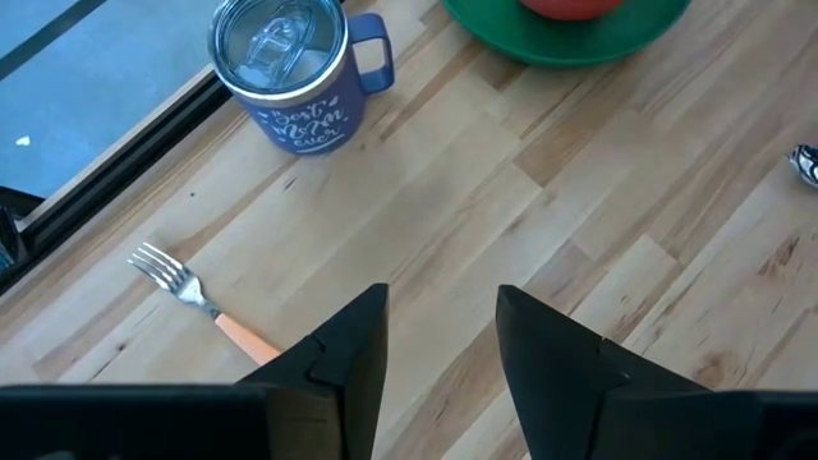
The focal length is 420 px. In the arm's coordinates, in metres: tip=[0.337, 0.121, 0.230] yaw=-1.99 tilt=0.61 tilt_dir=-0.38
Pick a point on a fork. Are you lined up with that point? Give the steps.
Fork: pixel (177, 280)
Spot straight below the gripper: (435, 332)
Offset right in the image ~ -0.227 m
Offset up in the image ~ 0.045 m
Image right, in the arm's axes = (cos(yaw), sin(yaw)) = (cos(-1.99), sin(-1.99)) = (-0.407, -0.913)
Image up, in the arm's axes = (-sin(yaw), cos(yaw)) = (0.913, -0.407)
Move = offset right * image right + offset up * image up = -0.227 * (-0.407, -0.913) + 0.045 * (0.913, -0.407) = (0.133, 0.189) m
Goal = tip + move = (0.337, 0.121) + (0.133, 0.189) = (0.470, 0.310) m
Length of the move = sqrt(0.133**2 + 0.189**2) = 0.231 m
Lined up (within 0.02 m)? 0.231 >= 0.02, so no
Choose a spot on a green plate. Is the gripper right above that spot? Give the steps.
Green plate: pixel (557, 44)
Spot straight below the gripper: (435, 332)
Offset right in the image ~ 0.122 m
Offset up in the image ~ 0.268 m
Image right, in the arm's axes = (cos(yaw), sin(yaw)) = (cos(-1.99), sin(-1.99)) = (-0.407, -0.913)
Image up, in the arm's axes = (-sin(yaw), cos(yaw)) = (0.913, -0.407)
Move = offset right * image right + offset up * image up = 0.122 * (-0.407, -0.913) + 0.268 * (0.913, -0.407) = (0.195, -0.220) m
Goal = tip + move = (0.337, 0.121) + (0.195, -0.220) = (0.532, -0.099) m
Length of the move = sqrt(0.195**2 + (-0.220)**2) = 0.294 m
Lined up (within 0.02 m)? 0.294 >= 0.02, so no
